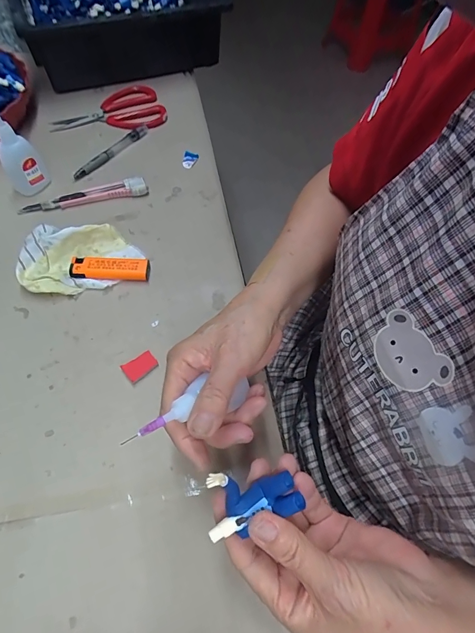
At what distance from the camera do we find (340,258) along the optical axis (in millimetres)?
292

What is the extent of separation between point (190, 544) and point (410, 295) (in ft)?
0.777

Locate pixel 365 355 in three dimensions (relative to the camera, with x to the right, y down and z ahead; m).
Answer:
(0.089, 0.027, 0.256)

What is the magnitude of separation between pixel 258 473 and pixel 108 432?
0.481 ft

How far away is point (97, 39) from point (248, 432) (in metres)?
0.554

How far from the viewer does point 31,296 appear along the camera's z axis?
0.371 m

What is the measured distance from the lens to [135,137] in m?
0.511

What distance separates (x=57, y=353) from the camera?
34.6 centimetres

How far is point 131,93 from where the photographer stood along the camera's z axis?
1.848 ft

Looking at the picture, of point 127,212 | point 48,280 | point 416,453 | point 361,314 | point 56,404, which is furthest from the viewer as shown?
point 127,212

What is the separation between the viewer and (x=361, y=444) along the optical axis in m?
0.284

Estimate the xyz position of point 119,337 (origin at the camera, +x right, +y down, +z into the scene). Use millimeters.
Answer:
(-115, 21, 354)

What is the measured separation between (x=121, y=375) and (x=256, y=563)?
0.622ft

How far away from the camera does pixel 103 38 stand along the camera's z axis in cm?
50.0

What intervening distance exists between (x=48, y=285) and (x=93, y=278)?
44 mm

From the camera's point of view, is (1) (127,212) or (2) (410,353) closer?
(2) (410,353)

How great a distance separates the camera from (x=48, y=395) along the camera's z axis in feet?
1.070

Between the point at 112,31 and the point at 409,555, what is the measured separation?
2.168ft

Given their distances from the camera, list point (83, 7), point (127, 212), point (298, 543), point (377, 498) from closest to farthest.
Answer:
point (298, 543) < point (377, 498) < point (127, 212) < point (83, 7)

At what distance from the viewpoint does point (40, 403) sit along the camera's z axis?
1.060 ft

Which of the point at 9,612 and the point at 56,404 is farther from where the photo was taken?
the point at 56,404

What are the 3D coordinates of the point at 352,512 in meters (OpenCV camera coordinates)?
(0.104, 0.177, 0.330)
